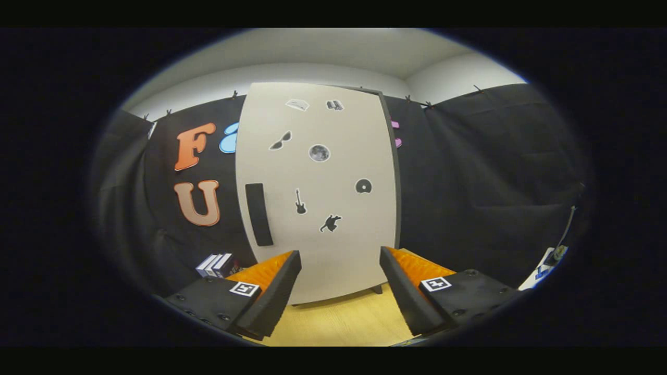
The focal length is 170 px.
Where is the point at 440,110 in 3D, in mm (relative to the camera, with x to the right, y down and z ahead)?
(801, -750, 992)

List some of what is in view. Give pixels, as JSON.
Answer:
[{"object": "counter", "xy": [338, 323]}]

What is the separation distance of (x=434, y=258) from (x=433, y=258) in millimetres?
10

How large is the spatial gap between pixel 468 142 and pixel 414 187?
556 mm

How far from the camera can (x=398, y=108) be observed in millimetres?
1086

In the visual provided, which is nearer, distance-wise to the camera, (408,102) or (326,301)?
(326,301)

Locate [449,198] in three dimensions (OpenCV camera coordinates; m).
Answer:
(0.794, 0.036, 1.020)

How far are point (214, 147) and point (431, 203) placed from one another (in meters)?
1.56

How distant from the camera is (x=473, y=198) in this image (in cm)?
85.5

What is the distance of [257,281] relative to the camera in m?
0.09

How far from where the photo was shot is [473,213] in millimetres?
853

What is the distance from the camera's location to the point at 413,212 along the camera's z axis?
1.13 meters

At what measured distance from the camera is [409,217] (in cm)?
112.2

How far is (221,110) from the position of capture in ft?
2.62

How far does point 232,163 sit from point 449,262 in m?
1.66

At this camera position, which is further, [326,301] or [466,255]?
[466,255]

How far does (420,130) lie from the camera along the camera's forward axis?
1128 mm

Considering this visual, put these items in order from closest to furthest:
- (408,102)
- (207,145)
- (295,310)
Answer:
(295,310) → (207,145) → (408,102)
